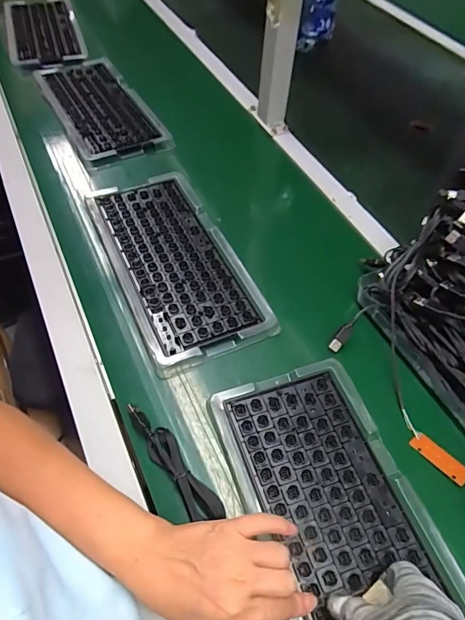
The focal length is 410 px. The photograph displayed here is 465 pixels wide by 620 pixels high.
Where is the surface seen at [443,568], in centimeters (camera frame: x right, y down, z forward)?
(18.3, 22.5, 32.9)

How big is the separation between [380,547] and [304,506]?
7.3 cm

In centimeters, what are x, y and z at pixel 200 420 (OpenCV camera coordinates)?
(-3.4, 12.0, 42.3)

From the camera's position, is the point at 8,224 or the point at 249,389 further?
the point at 8,224

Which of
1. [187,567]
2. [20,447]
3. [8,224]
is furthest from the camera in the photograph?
[8,224]

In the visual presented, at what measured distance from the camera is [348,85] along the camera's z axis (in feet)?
3.315

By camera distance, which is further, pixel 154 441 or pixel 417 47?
pixel 417 47

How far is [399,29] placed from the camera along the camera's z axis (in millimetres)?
986

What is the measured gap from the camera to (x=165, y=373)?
454mm

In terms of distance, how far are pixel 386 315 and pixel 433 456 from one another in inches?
6.66

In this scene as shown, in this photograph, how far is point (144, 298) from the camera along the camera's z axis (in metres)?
0.515

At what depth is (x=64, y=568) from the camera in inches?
10.45

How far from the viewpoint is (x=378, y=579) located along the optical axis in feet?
1.032

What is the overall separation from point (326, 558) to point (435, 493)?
0.131 metres

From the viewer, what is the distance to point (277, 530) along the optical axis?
303mm

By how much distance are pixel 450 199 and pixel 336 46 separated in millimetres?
606

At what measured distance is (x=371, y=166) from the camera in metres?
0.720

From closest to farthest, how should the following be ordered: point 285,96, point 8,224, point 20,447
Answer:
point 20,447 < point 285,96 < point 8,224

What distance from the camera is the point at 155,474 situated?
38.8 cm

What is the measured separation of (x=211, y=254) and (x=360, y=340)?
22.7cm

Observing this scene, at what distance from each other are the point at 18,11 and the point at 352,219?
3.468 ft

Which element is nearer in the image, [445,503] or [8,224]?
[445,503]

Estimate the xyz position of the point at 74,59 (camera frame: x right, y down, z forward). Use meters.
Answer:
(-0.343, -0.531, 0.947)
